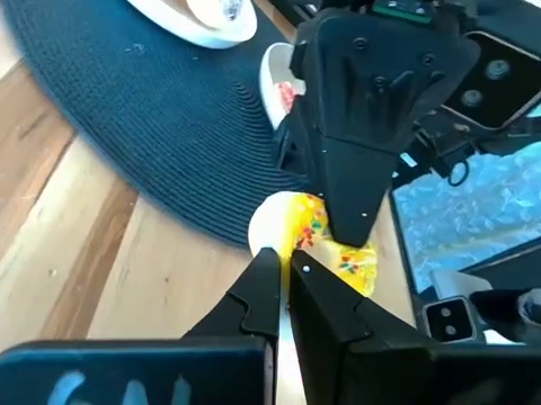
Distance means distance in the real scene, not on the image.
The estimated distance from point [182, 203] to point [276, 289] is 162 millimeters.
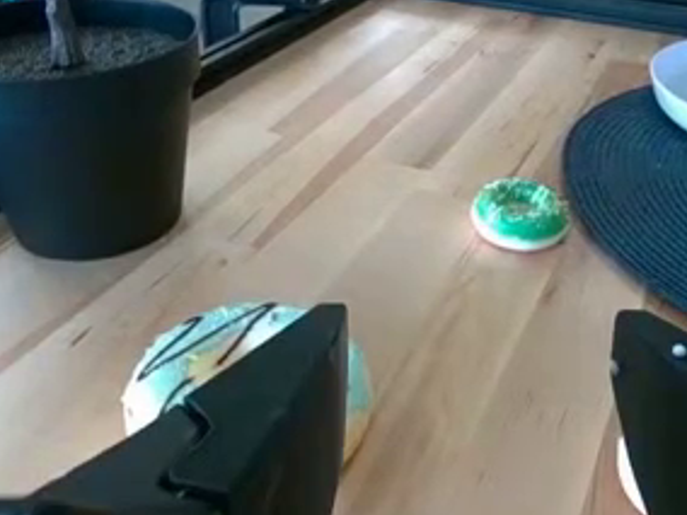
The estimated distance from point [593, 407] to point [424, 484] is 75 millimeters.
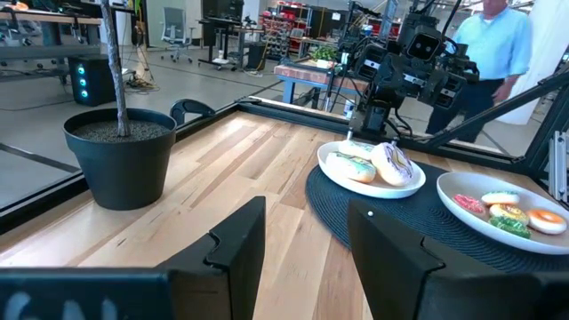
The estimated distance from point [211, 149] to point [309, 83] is 1272 millimeters.
